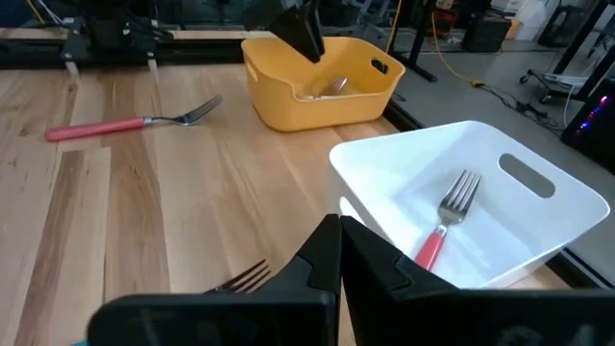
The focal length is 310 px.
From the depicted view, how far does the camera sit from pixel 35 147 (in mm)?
323

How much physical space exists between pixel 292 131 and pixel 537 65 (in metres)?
4.517

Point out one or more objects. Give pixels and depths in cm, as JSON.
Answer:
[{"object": "white bin", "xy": [577, 216], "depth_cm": 25.1}]

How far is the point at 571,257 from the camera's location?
0.914ft

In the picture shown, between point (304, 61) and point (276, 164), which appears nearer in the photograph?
point (276, 164)

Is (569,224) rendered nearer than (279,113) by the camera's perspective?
Yes

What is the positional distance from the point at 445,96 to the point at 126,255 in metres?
2.864

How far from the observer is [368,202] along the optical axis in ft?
1.041

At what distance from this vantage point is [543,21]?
4.393 metres

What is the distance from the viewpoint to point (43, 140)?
1.093 ft

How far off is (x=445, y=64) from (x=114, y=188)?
3638 mm

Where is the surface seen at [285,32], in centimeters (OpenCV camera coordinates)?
(-3.3, -17.4, 38.2)

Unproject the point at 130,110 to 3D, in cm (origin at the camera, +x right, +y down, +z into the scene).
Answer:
(-23.6, -8.3, 40.1)

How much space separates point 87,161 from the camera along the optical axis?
12.49 inches

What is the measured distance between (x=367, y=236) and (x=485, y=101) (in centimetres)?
311.5

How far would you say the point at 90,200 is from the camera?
0.280 m

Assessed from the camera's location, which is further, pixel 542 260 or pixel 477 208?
pixel 477 208

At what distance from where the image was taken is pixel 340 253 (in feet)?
0.252
